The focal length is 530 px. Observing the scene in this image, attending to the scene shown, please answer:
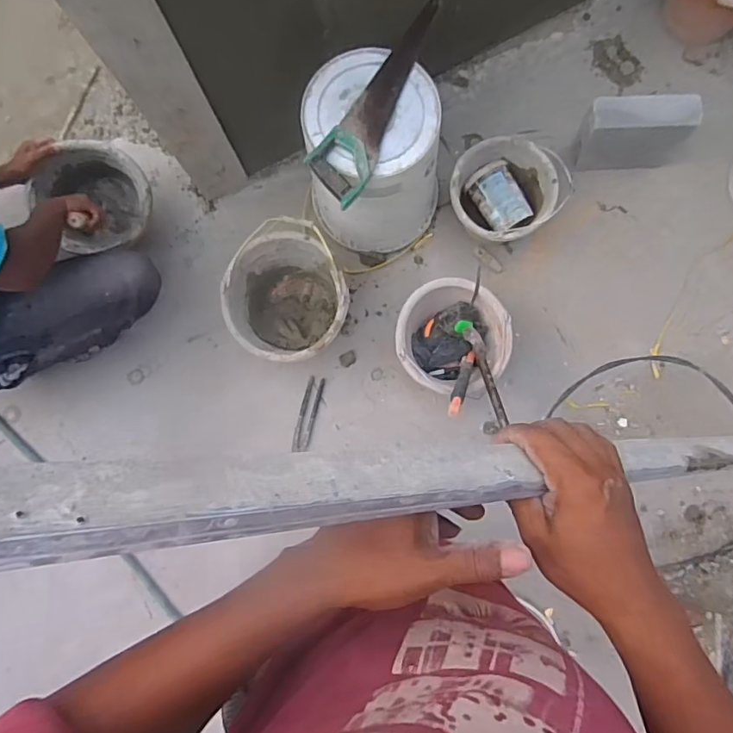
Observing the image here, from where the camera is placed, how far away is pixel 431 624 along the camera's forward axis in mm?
364

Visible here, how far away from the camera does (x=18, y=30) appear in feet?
4.597

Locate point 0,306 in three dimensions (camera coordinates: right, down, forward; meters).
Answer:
(-0.694, -0.114, 1.024)

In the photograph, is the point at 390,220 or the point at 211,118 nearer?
the point at 211,118

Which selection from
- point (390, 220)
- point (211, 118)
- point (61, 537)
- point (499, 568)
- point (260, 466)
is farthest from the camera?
point (390, 220)

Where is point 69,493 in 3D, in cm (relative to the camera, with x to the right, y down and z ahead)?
(-10.6, 4.6, 19.1)

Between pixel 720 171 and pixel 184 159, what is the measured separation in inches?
49.79

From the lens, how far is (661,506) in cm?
122.6

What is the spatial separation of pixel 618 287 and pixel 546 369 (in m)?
0.278

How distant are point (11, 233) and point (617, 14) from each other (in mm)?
1499

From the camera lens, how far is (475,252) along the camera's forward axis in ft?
4.273

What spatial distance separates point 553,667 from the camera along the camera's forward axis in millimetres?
318

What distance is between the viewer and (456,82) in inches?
54.83

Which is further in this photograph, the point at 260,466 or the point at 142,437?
the point at 142,437

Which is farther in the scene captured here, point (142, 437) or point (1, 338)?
point (142, 437)

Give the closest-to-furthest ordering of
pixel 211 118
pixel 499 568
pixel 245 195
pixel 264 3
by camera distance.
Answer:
pixel 499 568, pixel 264 3, pixel 211 118, pixel 245 195

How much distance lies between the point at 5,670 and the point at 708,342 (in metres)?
1.844

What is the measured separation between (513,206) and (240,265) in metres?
0.631

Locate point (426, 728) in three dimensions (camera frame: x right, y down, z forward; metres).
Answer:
(0.027, 0.159, 0.230)

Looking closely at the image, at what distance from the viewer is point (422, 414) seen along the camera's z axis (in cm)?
126.9

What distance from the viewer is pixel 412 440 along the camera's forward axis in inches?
49.80

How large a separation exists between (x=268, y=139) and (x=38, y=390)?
83.6 cm

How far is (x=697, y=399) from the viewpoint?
1198 millimetres
